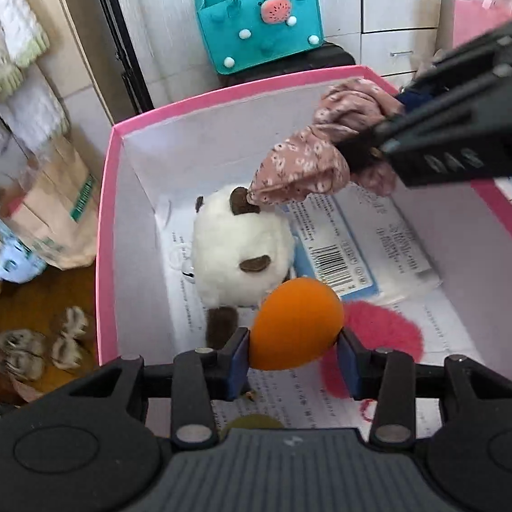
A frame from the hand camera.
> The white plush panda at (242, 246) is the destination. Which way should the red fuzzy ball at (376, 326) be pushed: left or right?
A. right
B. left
B
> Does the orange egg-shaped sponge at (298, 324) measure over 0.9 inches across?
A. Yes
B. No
A
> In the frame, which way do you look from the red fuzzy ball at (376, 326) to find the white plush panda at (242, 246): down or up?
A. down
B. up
B
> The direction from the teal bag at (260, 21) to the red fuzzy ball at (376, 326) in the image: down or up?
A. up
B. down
B
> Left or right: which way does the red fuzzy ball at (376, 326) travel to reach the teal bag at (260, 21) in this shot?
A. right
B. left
B
